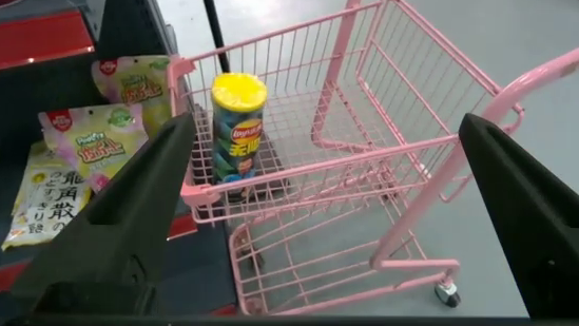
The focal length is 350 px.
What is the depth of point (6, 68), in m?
0.357
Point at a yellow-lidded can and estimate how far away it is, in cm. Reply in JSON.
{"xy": [238, 88], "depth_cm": 44.3}
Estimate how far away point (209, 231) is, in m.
1.045
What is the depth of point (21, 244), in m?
0.627
